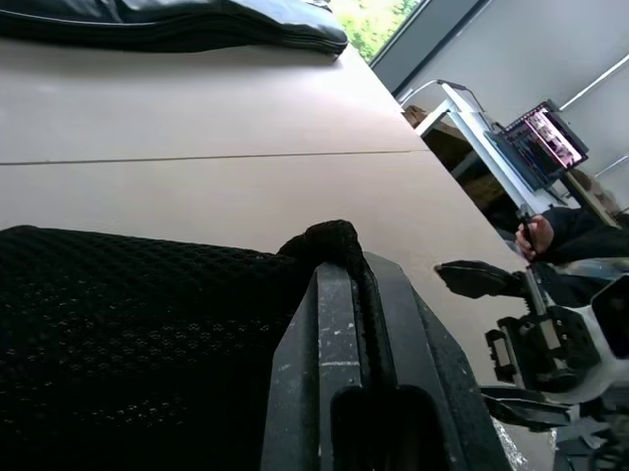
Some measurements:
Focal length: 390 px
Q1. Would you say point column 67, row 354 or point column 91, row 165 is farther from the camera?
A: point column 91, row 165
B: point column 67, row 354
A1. A

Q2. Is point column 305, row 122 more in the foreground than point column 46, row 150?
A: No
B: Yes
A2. A

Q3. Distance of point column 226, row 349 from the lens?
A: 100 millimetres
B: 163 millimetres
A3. A

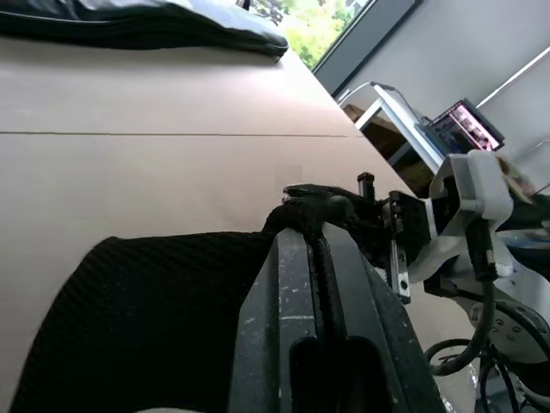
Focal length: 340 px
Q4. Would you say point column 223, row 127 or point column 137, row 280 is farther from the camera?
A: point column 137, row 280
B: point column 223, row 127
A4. B

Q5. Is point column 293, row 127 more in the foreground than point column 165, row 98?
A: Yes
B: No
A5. B

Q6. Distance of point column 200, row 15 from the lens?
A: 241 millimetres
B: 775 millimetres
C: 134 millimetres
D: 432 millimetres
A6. D

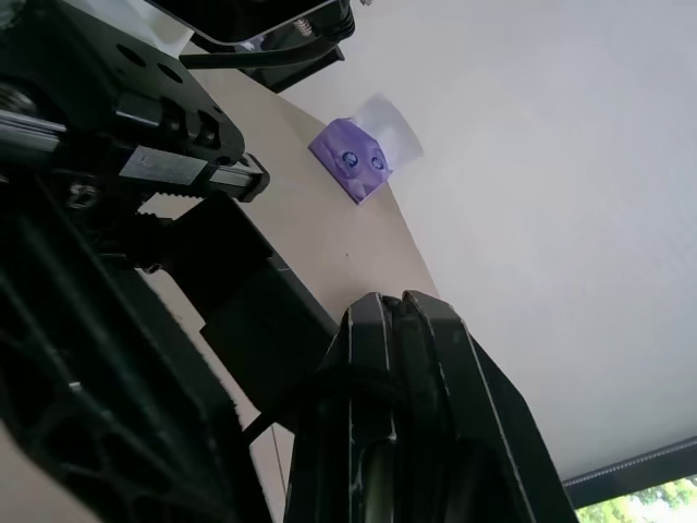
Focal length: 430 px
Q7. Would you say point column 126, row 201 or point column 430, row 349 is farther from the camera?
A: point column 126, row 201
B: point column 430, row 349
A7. A

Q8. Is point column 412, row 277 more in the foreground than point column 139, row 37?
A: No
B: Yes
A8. A

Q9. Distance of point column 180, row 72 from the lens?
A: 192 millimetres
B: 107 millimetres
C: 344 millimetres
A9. B

